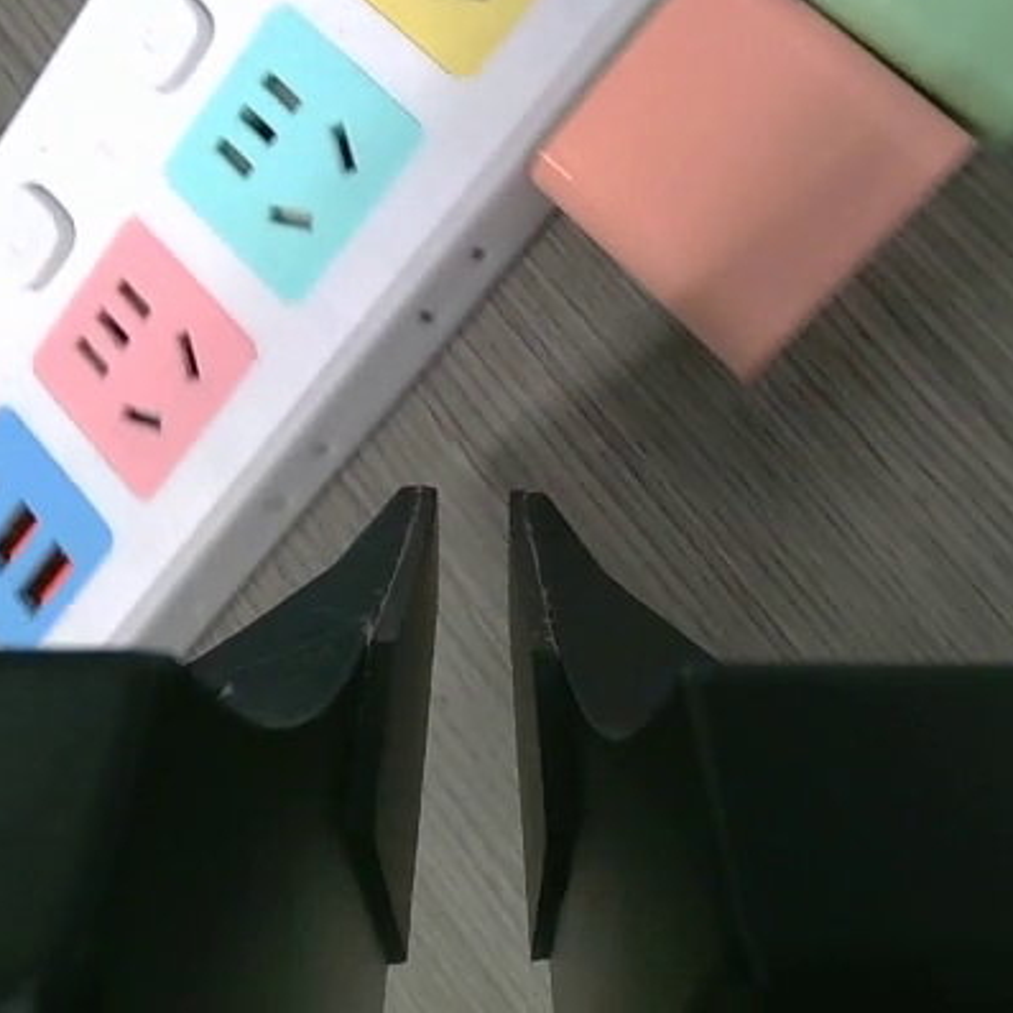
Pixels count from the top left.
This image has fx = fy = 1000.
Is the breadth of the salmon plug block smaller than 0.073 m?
yes
